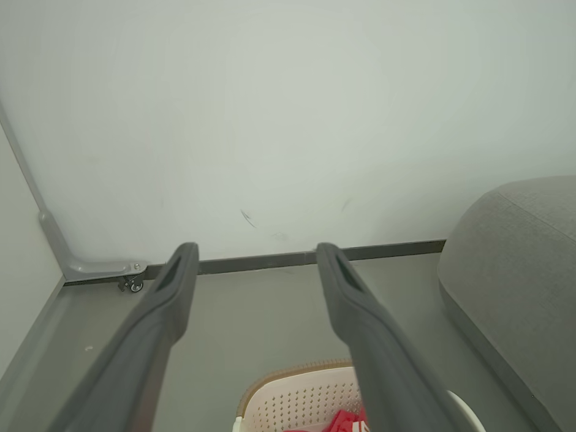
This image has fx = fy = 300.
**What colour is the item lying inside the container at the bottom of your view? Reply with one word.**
Red

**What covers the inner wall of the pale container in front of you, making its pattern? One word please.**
Holes

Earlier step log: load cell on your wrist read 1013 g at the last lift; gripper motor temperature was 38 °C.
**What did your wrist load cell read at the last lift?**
1013 g

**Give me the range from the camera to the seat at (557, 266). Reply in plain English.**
The image puts the seat at (557, 266) at a depth of 43.0 centimetres.

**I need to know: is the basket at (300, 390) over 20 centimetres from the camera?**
yes

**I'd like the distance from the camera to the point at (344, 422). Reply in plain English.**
Seen from the camera, the point at (344, 422) lies at a depth of 43.3 centimetres.

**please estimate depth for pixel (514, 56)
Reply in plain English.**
The camera sees pixel (514, 56) at a depth of 67.5 centimetres.

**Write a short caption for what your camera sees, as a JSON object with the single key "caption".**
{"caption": "Two gripper fingers reach out over a grey floor, with a pale container below and a white wall behind"}

